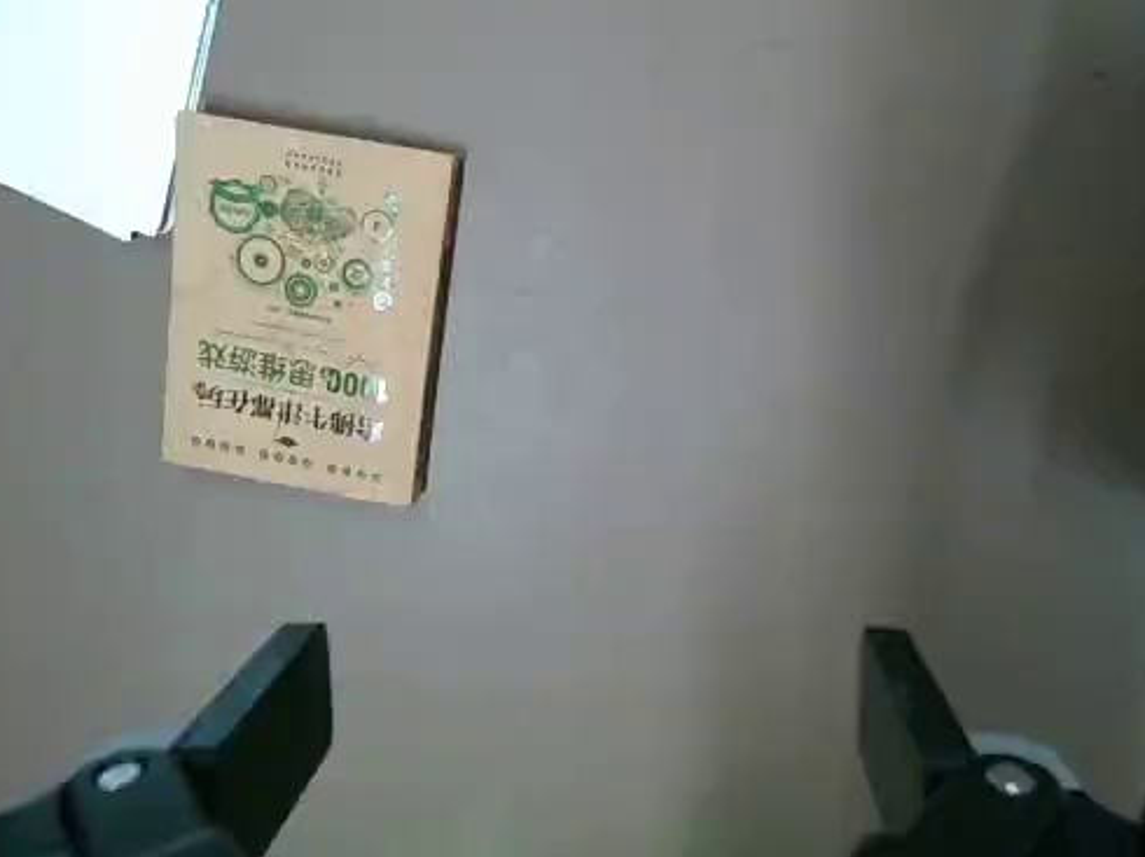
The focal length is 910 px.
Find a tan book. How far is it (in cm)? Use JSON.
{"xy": [309, 239], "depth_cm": 55.8}
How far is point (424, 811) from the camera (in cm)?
65.9
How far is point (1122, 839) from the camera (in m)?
0.094
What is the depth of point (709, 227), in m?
0.560
